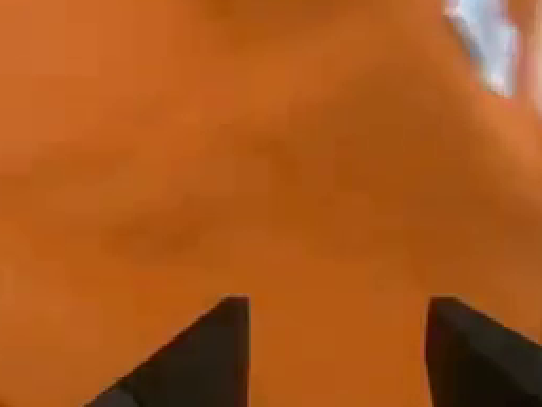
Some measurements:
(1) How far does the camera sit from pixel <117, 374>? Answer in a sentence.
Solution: Along the camera's viewing axis, pixel <117, 374> is 182 millimeters out.
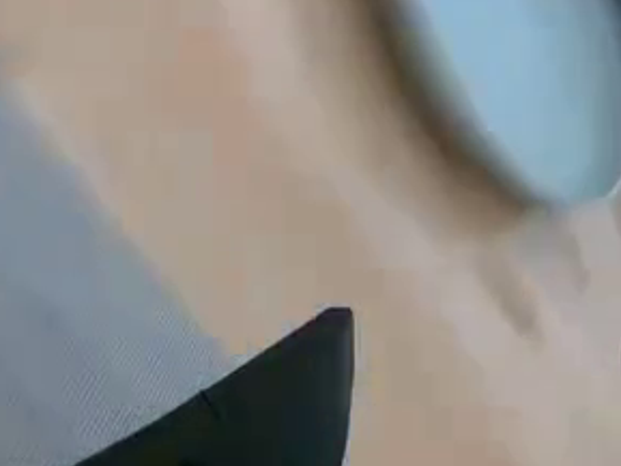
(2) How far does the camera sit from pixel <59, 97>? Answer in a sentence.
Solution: Along the camera's viewing axis, pixel <59, 97> is 183 millimeters out.
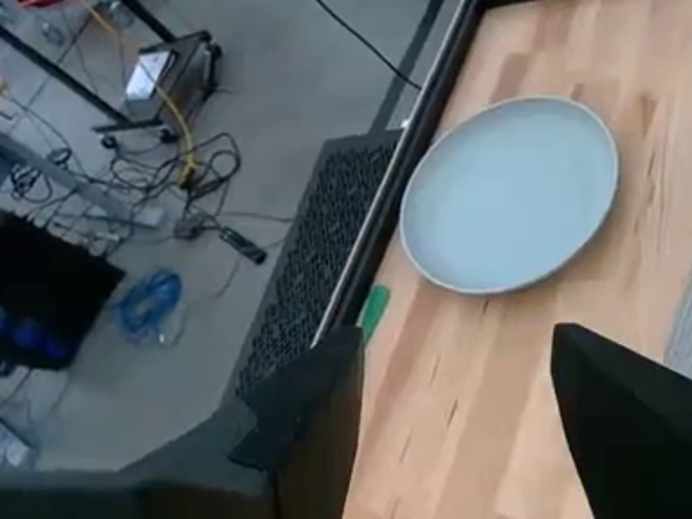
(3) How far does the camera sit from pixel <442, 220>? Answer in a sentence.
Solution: Along the camera's viewing axis, pixel <442, 220> is 528 millimeters out.
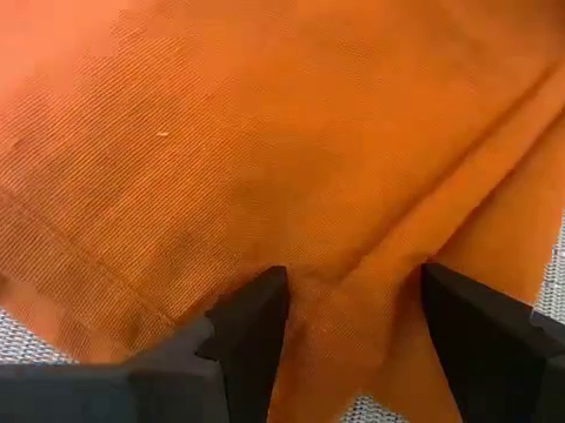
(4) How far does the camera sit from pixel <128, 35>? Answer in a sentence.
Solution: Along the camera's viewing axis, pixel <128, 35> is 105 millimeters out.
